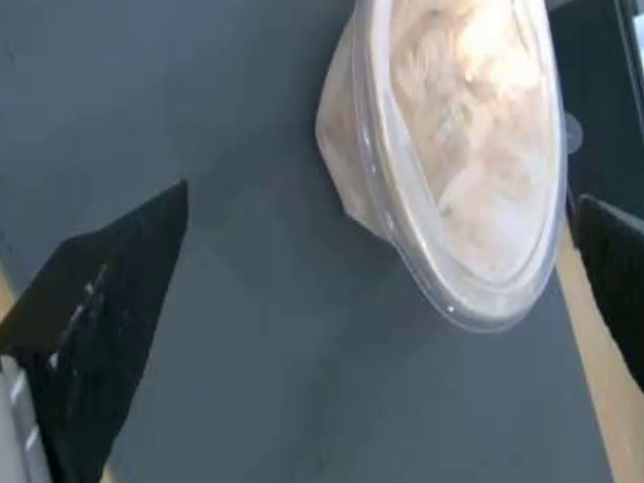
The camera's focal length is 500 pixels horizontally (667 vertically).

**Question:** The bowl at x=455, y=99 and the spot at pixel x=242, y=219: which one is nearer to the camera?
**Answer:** The spot at pixel x=242, y=219.

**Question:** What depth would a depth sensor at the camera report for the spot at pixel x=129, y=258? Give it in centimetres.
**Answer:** 10.0 centimeters.

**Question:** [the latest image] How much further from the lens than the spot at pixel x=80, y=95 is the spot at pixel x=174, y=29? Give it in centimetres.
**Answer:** 2.7 centimeters.

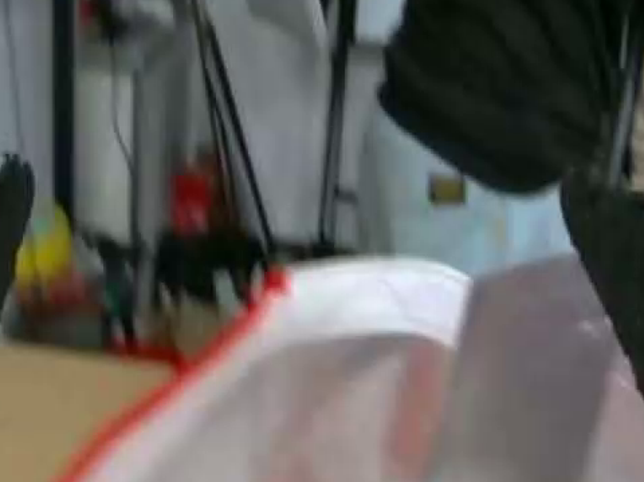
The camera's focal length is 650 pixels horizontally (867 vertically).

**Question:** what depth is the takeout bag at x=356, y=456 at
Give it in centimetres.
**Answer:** 32.9 centimeters.

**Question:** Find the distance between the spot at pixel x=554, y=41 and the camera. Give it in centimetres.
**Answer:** 87.3 centimeters.

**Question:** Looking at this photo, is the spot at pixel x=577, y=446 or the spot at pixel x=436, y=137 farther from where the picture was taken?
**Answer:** The spot at pixel x=436, y=137.

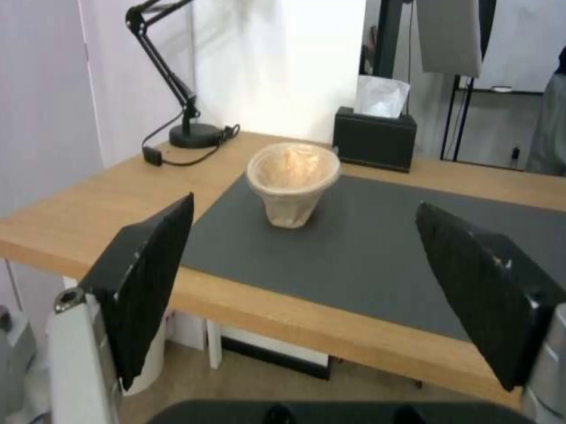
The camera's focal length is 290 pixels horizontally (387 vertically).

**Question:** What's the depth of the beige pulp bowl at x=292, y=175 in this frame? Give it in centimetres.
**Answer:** 55.5 centimeters.

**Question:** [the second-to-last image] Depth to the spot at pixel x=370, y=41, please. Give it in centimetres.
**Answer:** 261.7 centimeters.

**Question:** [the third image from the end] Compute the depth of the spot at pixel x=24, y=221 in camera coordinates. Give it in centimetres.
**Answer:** 14.0 centimeters.

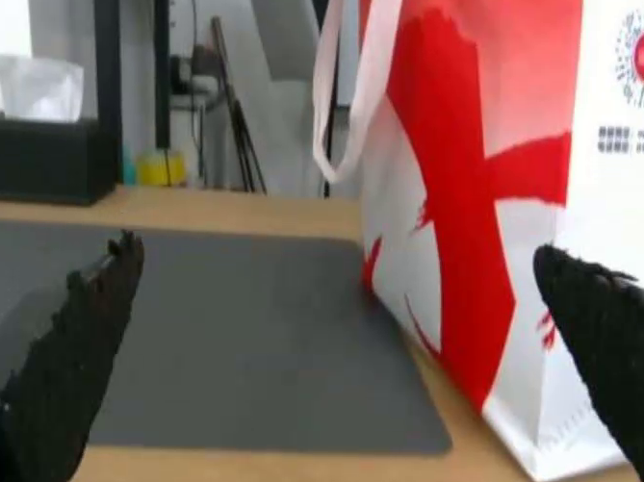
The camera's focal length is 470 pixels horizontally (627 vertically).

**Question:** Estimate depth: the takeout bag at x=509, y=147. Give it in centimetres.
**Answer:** 27.5 centimeters.

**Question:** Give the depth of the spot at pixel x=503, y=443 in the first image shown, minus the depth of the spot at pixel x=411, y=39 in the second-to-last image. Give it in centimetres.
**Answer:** -232.3 centimeters.

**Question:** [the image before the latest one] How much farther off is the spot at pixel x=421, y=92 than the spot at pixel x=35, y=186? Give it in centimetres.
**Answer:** 189.0 centimeters.

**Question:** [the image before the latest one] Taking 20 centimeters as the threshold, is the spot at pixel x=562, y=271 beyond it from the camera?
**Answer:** Yes.

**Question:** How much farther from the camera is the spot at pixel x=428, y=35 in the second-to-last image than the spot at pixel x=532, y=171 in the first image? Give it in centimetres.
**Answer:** 157.6 centimeters.

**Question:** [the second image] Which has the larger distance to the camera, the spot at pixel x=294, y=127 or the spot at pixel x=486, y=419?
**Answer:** The spot at pixel x=294, y=127.

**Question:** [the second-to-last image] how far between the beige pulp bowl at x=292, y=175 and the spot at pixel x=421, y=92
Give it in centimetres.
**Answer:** 270.3 centimeters.

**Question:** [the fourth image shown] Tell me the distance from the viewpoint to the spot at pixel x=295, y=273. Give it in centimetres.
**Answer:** 54.0 centimeters.

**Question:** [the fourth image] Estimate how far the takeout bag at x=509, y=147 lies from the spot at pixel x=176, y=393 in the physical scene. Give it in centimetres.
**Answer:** 25.4 centimeters.

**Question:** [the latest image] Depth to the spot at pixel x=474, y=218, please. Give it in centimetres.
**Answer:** 29.5 centimeters.

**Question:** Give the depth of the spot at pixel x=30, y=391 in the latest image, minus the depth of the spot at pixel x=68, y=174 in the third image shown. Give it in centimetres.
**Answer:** -90.6 centimeters.

